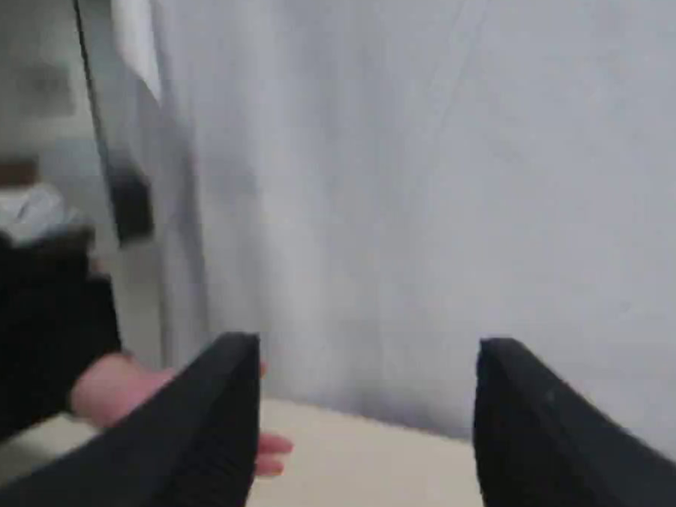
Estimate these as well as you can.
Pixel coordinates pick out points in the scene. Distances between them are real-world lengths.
Give an estimate of the distance between pixel (521, 324) and pixel (469, 284).
2.8 in
Need depth of pixel (521, 324) from the camera.
29.0 in
Of pixel (469, 284) and pixel (75, 495), which lies nearer to the camera?
Pixel (75, 495)
From the camera's point of view, how much farther is pixel (349, 322) than pixel (558, 104)?
8.4 in
Depth of pixel (624, 484) from the viewer?
2.8 in
What is the depth value of pixel (652, 167)?
24.5 in
Find the distance between pixel (558, 104) and pixel (624, 484).
24.7 in
